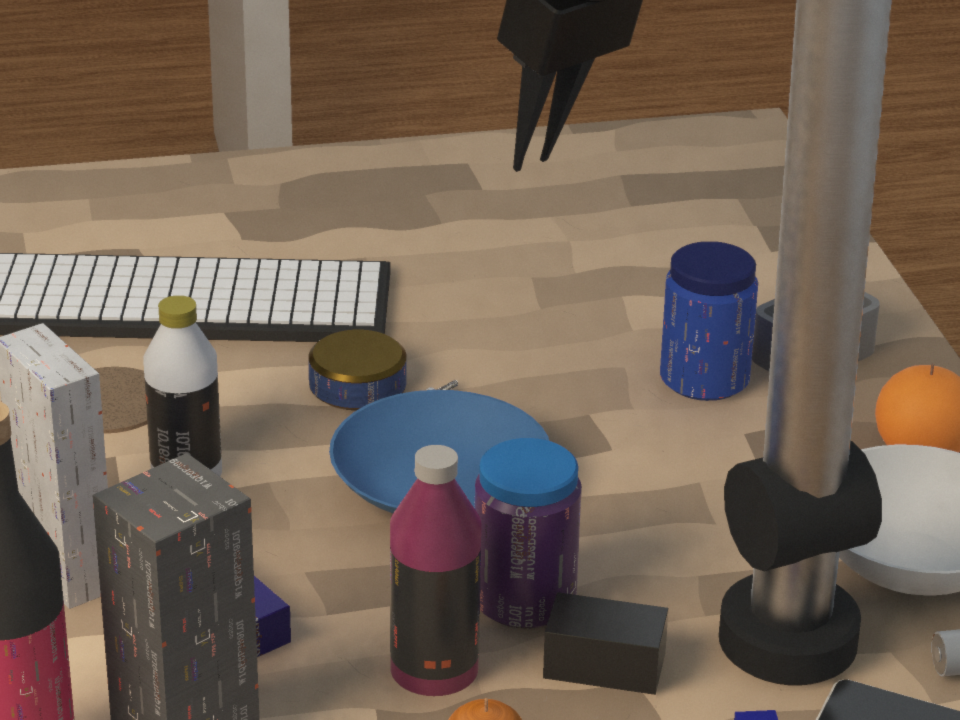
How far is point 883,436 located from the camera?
2.030 meters

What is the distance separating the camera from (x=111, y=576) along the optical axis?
5.342ft

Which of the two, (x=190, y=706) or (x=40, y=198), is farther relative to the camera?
(x=40, y=198)

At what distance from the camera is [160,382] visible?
6.355ft

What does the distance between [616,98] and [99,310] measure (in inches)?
101.57

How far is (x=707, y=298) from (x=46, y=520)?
592 mm

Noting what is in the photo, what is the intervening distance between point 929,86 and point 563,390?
2782mm

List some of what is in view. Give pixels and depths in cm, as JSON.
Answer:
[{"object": "jar", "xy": [709, 320], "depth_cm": 207.0}]

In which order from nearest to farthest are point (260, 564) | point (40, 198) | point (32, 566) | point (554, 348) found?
1. point (32, 566)
2. point (260, 564)
3. point (554, 348)
4. point (40, 198)

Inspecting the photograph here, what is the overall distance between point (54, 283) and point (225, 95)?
6.612ft

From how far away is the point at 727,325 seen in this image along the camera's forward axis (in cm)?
207.4

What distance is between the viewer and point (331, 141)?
4489 millimetres

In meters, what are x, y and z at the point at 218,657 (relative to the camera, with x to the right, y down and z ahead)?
(-0.177, 0.201, 1.649)

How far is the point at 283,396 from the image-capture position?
2.113 metres

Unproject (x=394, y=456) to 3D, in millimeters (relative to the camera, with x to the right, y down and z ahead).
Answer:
(-71, 80, 2028)

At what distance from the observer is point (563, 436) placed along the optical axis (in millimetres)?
2067

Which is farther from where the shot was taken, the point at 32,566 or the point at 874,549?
the point at 874,549

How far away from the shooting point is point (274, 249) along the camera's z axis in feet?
7.663
